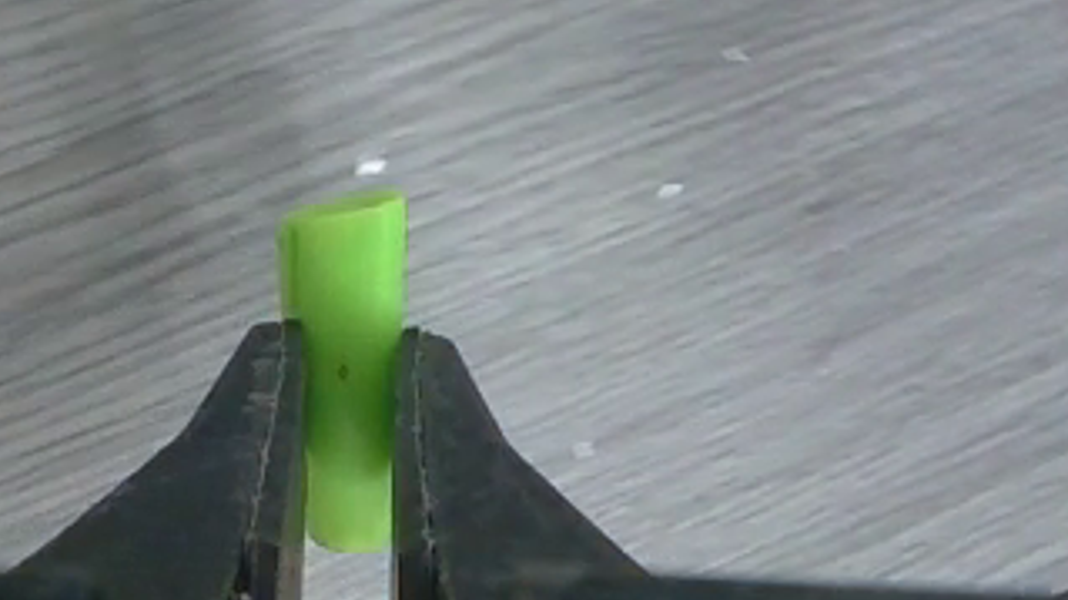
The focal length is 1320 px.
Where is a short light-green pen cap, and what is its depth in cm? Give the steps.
Position in the image: (356, 289)
Opposite edges: (343, 199), (343, 551)
Span in the image = 551 - 199 = 352 px
Real span ≈ 4.0 cm
Distance from the camera = focal length * real span / span in the image = 1320 * 4.0 / 352 = 15.0 cm
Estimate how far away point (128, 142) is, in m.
0.184
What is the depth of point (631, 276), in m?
0.210
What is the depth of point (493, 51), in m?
0.195
